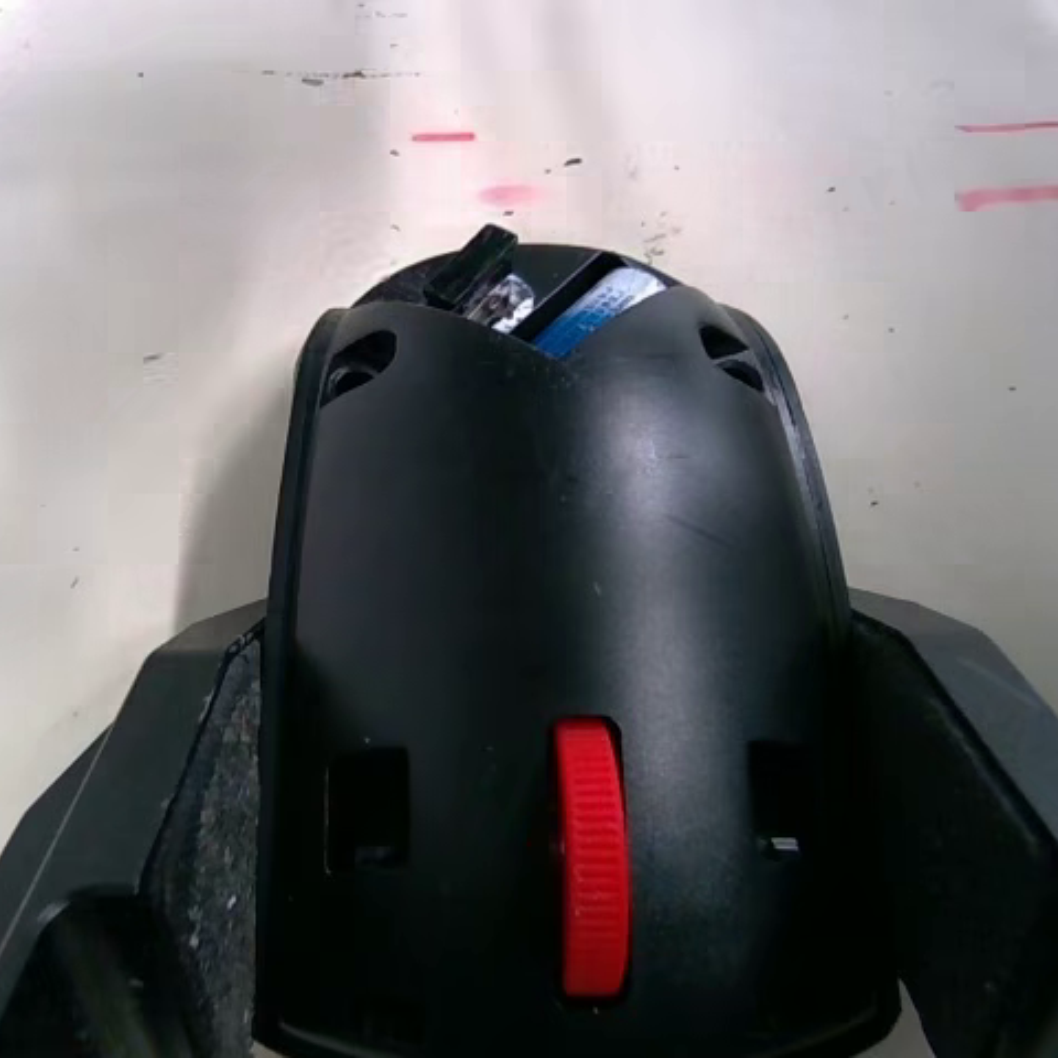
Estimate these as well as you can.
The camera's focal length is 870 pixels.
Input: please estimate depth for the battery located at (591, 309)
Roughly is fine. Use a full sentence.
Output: The camera sees the battery located at (591, 309) at a depth of 11 centimeters.
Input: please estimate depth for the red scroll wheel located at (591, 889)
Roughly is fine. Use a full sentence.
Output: The camera sees the red scroll wheel located at (591, 889) at a depth of 7 centimeters.
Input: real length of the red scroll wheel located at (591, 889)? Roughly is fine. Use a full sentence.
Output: The span of the red scroll wheel located at (591, 889) along its longest direction is 2 centimeters.
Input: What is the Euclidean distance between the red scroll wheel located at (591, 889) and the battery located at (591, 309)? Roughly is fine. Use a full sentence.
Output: Between the red scroll wheel located at (591, 889) and the battery located at (591, 309), the distance is 7 centimeters.
